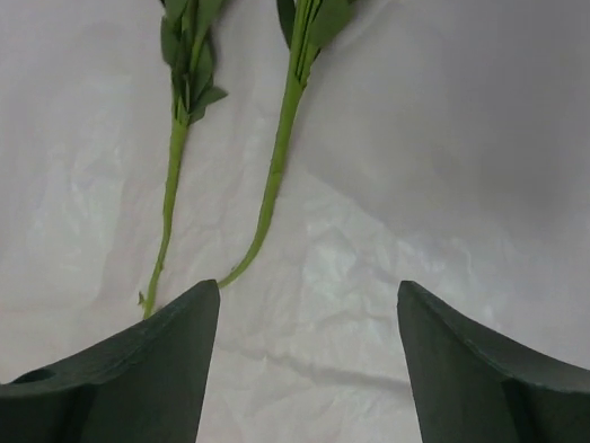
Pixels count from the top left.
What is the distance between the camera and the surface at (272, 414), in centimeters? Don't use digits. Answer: twenty-seven centimetres
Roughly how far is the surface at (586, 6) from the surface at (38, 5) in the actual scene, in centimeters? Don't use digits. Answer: thirty-one centimetres
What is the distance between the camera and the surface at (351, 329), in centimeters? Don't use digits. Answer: twenty-three centimetres
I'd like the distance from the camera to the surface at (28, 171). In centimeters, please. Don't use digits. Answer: thirty-two centimetres
